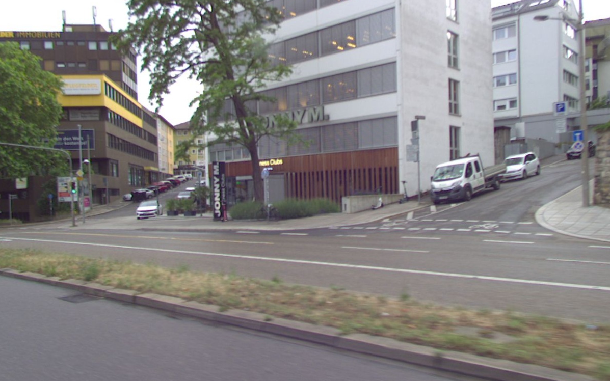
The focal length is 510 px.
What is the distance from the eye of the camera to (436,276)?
9.33 meters

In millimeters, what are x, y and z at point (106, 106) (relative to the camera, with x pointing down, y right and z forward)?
(-11017, -26887, 69094)

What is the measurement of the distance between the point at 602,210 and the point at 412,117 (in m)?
14.5

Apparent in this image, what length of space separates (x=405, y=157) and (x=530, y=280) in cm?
2336

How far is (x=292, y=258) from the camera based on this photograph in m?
12.9

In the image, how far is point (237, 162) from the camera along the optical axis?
41946mm

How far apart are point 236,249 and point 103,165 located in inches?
2341

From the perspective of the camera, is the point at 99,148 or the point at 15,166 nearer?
the point at 15,166

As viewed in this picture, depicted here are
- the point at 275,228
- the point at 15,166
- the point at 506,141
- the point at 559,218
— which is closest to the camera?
the point at 559,218

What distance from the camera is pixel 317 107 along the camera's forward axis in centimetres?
3608

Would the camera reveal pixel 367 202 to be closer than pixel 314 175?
Yes

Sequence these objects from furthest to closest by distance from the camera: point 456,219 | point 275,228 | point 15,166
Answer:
point 15,166, point 275,228, point 456,219

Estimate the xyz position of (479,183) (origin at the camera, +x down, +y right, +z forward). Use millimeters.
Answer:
(-402, 9694, 28236)

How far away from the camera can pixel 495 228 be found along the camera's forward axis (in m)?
18.6

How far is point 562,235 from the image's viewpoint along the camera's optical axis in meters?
16.4

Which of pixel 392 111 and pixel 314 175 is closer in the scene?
pixel 392 111

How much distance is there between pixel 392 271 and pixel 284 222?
17.6 metres

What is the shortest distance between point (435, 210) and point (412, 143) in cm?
448

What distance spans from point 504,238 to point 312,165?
2120 cm

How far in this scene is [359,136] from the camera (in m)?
33.9

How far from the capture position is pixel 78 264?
11.1 meters

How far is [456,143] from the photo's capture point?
37672 mm

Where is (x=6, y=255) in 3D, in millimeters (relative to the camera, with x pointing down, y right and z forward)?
(1773, -8302, 14125)
